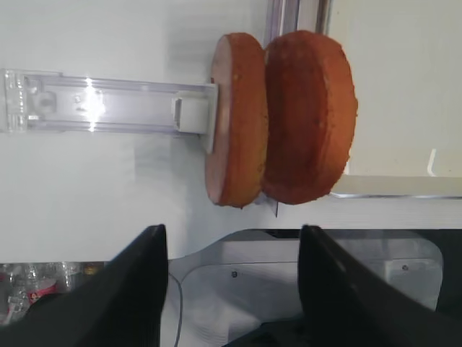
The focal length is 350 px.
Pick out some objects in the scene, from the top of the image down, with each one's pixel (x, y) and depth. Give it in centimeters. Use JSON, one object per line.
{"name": "beige tray", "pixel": [404, 56], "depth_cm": 26.0}
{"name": "clear plastic bottle", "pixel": [4, 287], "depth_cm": 72.1}

